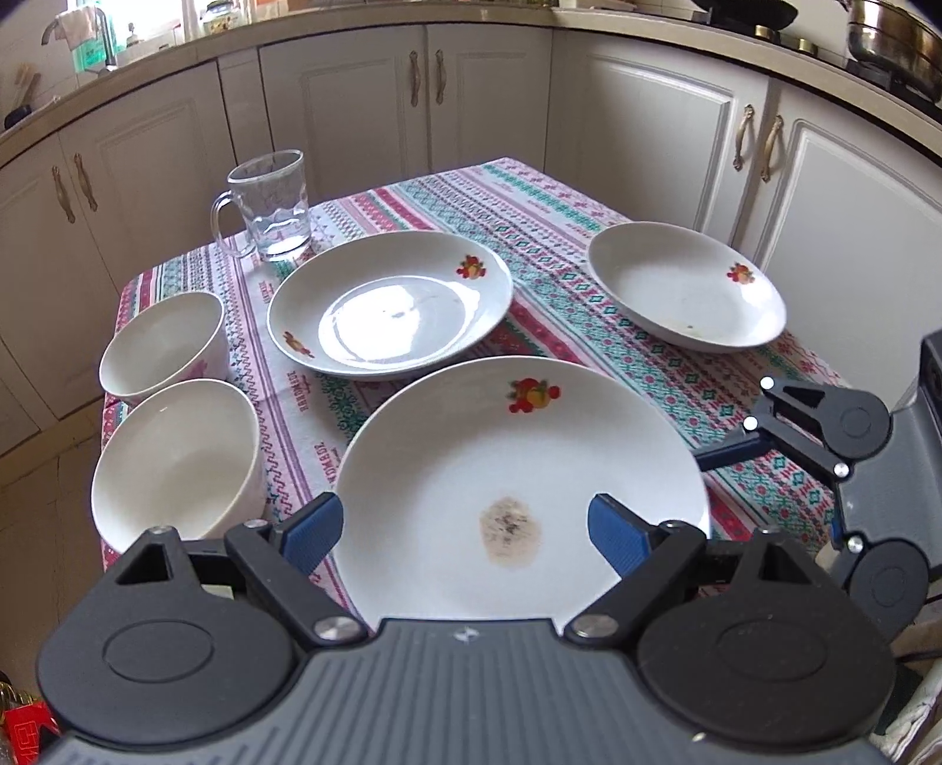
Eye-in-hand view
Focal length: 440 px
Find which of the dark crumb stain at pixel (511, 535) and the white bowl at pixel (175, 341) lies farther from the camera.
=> white bowl
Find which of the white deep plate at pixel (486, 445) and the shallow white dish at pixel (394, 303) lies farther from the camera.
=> shallow white dish
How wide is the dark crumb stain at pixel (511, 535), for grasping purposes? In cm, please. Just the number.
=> 3.0
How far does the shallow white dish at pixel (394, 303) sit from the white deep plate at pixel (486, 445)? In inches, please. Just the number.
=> 6.1
